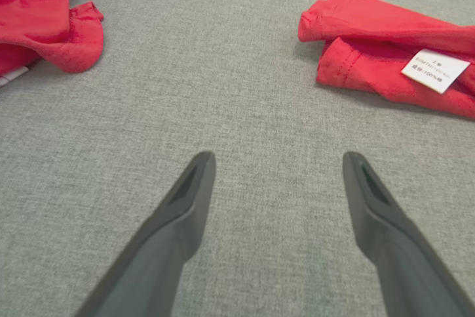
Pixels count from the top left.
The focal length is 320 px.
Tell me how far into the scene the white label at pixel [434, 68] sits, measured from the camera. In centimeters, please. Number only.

17.7

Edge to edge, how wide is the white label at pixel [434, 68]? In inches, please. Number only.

1.0

